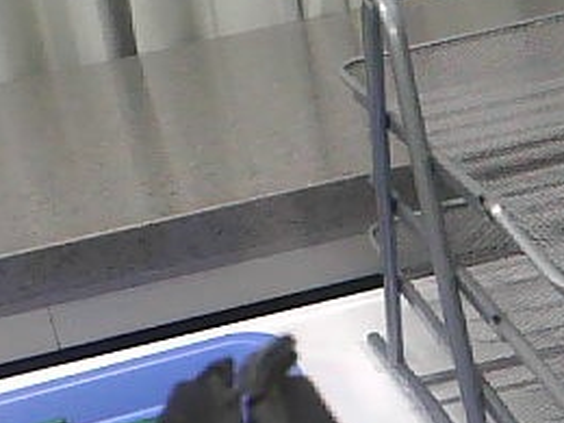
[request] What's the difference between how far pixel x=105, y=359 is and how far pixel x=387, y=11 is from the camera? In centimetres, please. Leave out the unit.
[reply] 27.0
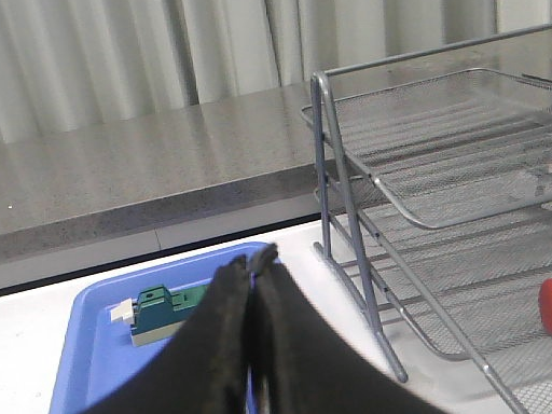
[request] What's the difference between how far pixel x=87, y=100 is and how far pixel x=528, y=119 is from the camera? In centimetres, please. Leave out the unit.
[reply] 65.0
